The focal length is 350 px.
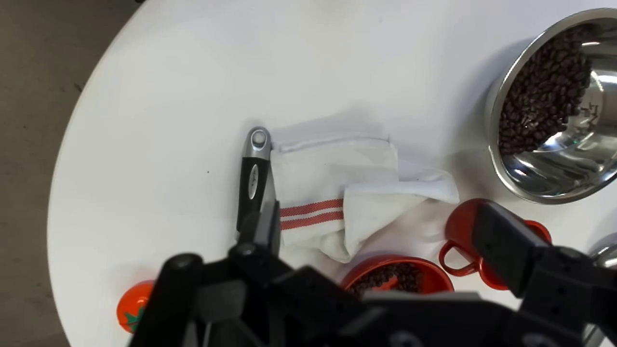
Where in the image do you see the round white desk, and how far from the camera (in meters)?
(154, 144), 0.381 meters

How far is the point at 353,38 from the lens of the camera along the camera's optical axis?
1.245ft

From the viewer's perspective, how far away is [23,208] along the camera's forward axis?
4.013 ft

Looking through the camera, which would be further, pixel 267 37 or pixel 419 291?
pixel 419 291

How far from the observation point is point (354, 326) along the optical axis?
0.258 feet

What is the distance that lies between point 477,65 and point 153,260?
44.7 cm

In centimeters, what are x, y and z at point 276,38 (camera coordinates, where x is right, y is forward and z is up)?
(-3.4, 36.6, 14.2)

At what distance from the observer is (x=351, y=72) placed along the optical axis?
0.391 m

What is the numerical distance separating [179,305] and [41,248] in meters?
1.533

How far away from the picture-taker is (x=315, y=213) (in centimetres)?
41.5

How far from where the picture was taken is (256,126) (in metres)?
0.388

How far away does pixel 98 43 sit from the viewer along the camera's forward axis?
1.099 metres

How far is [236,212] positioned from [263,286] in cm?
33.3

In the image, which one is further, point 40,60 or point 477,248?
point 40,60

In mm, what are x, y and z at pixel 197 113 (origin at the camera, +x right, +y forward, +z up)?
(-118, 377, 66)

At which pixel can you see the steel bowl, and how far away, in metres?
(576, 166), 0.394 metres

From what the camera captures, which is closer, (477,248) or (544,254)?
(544,254)

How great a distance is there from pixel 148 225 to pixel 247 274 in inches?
13.76

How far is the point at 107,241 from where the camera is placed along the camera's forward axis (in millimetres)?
409
